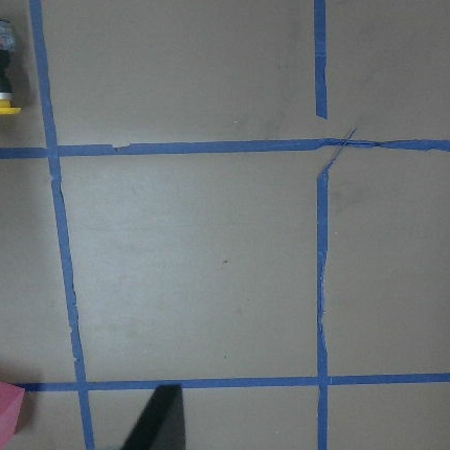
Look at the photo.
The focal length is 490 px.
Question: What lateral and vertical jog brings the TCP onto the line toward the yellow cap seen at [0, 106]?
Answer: The offset is 259 mm to the left and 125 mm up.

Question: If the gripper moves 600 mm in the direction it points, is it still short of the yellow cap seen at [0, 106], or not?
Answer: No

